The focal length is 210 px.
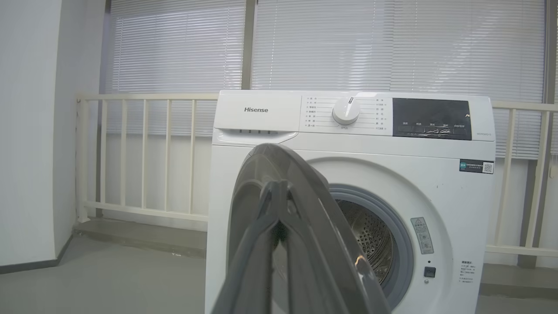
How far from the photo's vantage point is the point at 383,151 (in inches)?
17.46

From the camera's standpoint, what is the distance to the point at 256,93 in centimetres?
49.9

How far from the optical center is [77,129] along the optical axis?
57.40 inches

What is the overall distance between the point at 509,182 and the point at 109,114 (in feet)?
9.128

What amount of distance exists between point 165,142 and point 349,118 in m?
1.422

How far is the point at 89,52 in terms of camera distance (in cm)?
149.1

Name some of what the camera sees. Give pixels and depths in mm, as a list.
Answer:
- white railing (143,152): 1496 mm

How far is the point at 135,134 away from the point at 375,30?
68.67 inches

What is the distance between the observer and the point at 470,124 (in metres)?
0.421

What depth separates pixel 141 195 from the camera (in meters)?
1.522

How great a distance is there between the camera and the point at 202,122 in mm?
1428

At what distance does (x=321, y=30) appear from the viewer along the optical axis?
4.255 feet

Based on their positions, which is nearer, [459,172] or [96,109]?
[459,172]

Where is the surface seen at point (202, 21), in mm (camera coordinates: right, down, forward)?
(-528, -1023, 1426)

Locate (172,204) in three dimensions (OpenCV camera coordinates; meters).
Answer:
(-0.754, 0.251, 1.495)

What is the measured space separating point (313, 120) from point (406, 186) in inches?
9.69

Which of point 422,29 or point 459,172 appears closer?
point 459,172
